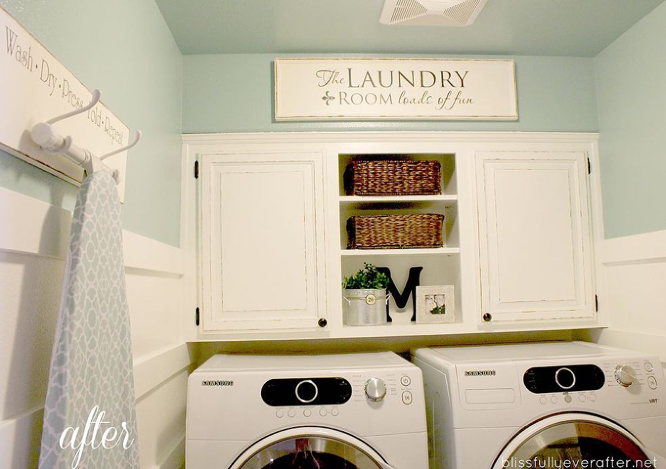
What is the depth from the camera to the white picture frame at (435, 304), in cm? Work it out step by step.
Opposite edges: (415, 304), (455, 304)
True size across the view ≈ 16.9 cm
Size in pixels = 455 - 415 = 40 px
Focal length ≈ 470 px
Distance = focal length × true size / size in pixels = 470 × 16.9 / 40 = 198.6 cm
